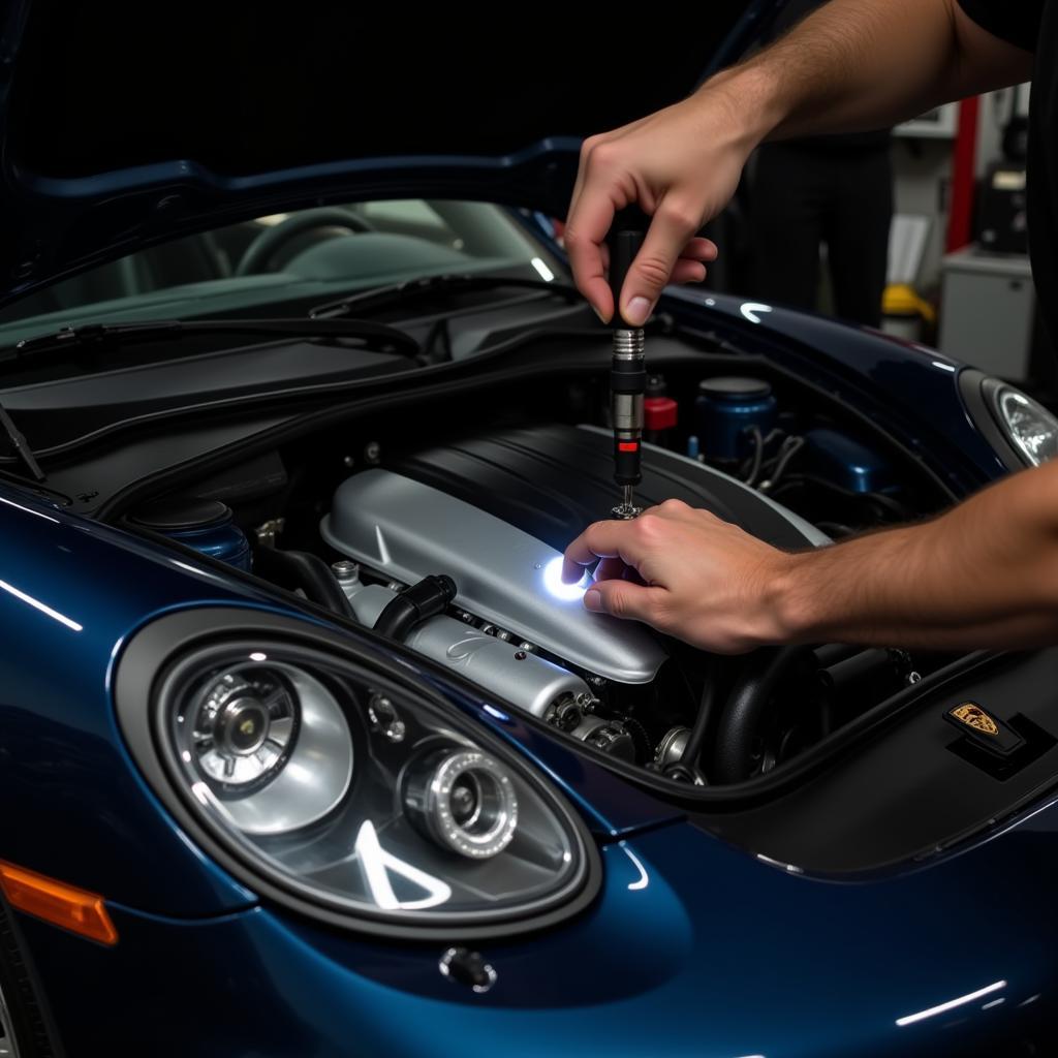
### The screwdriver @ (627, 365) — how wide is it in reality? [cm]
3 cm

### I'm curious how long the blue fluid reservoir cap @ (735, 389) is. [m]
0.08 m

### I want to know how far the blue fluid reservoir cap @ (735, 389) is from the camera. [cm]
208 cm

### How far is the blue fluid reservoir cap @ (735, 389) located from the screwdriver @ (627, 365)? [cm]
40 cm

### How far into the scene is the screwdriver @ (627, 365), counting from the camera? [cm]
171 cm

